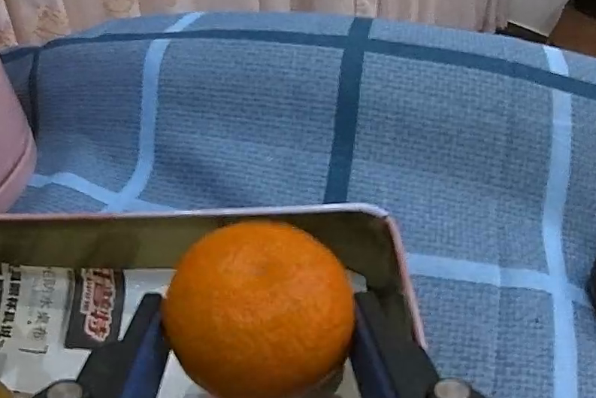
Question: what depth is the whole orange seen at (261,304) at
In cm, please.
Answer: 9.4 centimeters.

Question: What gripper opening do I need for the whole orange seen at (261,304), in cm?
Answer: 4.3 centimeters.

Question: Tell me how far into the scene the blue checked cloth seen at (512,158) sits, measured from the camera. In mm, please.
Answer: 185 millimeters.

